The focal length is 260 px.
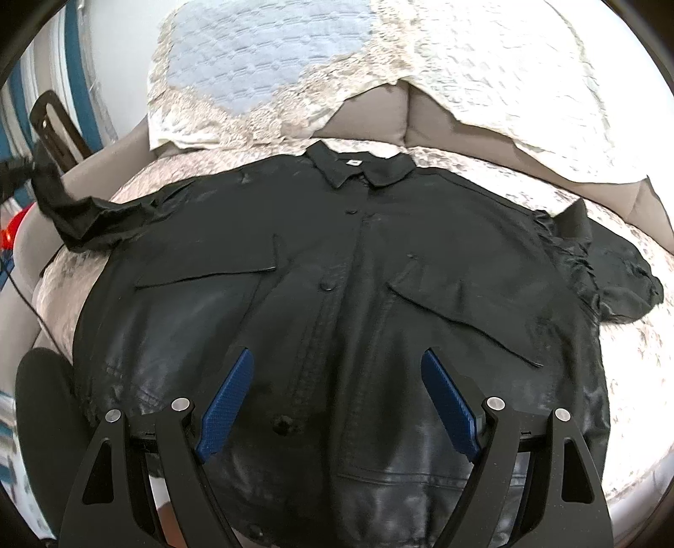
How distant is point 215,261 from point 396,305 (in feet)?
0.605

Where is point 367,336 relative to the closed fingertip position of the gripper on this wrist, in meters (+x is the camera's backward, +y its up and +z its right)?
(-0.072, -0.006, 0.024)

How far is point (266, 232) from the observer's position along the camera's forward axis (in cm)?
29.1

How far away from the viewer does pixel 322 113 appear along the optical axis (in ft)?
1.490

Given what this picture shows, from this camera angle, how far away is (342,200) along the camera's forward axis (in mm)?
340

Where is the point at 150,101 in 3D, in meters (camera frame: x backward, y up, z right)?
(-0.476, 0.529, -0.543)

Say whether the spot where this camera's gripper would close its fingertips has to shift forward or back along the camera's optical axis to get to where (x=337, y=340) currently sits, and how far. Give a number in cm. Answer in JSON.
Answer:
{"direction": "forward", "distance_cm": 6.8}

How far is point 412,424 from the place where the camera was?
0.147 m

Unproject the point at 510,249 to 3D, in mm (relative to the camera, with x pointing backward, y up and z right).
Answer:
(-262, 40, 211)

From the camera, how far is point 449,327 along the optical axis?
20.2 cm

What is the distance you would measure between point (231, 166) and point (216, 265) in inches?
11.89

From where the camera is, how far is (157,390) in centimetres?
16.4

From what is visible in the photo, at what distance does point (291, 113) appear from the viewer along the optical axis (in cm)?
45.9

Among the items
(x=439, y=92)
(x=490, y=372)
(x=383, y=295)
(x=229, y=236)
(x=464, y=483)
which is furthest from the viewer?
(x=439, y=92)

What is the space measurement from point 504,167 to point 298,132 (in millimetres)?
460

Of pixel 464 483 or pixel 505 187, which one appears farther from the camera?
pixel 505 187

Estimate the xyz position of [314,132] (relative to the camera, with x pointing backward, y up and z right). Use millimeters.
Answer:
(-508, 328, -45)

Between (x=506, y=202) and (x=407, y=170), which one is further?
(x=407, y=170)

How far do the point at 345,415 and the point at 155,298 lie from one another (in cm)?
20.4

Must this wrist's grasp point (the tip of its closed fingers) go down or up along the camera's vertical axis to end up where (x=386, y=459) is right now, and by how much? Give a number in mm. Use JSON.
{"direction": "down", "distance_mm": 75}

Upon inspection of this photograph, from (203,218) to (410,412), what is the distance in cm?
32.7

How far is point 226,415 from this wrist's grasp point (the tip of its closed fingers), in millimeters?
65

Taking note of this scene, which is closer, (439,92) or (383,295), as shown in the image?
(383,295)

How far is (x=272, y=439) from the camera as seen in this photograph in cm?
15.3

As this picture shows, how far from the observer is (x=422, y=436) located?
0.463 feet

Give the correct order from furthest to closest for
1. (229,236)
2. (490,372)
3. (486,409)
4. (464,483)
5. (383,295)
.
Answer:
(229,236), (383,295), (490,372), (464,483), (486,409)
